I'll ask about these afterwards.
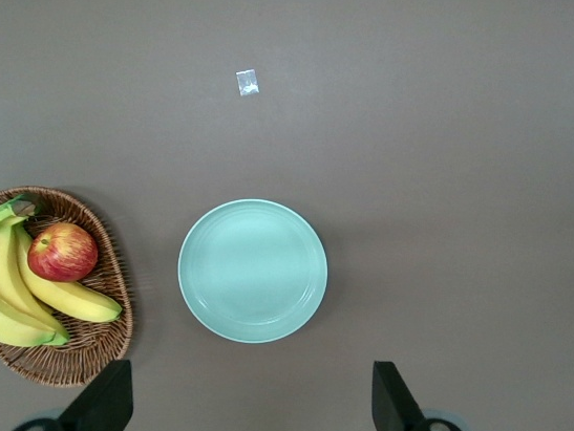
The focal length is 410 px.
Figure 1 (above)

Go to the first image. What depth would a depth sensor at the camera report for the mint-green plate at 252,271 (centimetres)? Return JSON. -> {"answer_cm": 55.8}
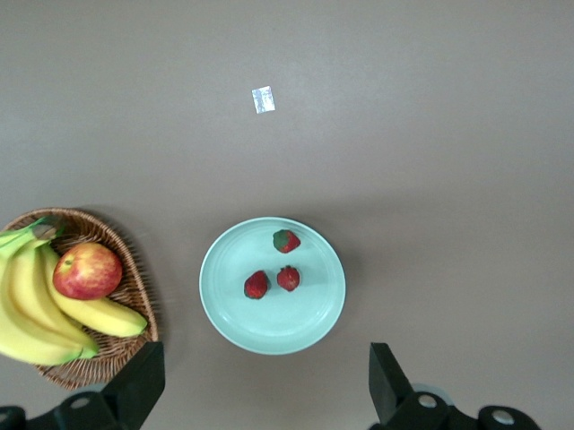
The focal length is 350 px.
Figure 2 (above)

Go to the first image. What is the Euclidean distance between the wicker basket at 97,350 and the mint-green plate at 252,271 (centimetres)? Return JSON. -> {"answer_cm": 24.9}
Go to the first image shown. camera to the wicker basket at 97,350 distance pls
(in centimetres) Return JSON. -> {"answer_cm": 56.6}
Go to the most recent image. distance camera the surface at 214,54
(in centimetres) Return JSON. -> {"answer_cm": 43.3}
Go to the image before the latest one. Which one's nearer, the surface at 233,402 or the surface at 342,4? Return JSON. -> {"answer": "surface at 342,4"}
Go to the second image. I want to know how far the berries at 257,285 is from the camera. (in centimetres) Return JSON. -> {"answer_cm": 46.5}
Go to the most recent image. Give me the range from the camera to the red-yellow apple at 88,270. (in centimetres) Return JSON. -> {"answer_cm": 42.5}
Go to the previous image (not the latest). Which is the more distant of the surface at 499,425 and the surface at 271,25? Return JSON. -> {"answer": "surface at 499,425"}
